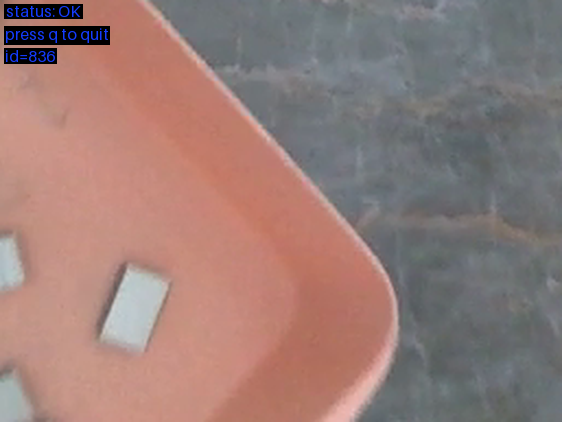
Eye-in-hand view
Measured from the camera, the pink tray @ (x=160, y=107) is 0.218 meters away.
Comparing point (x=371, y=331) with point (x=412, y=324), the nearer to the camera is point (x=371, y=331).
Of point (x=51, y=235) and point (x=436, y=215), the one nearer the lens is point (x=51, y=235).
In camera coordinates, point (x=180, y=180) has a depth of 0.224 meters.
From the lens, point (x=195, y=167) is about 0.225 meters away.
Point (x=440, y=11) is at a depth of 0.249 meters.
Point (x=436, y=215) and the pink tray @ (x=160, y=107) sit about 0.088 meters from each other.
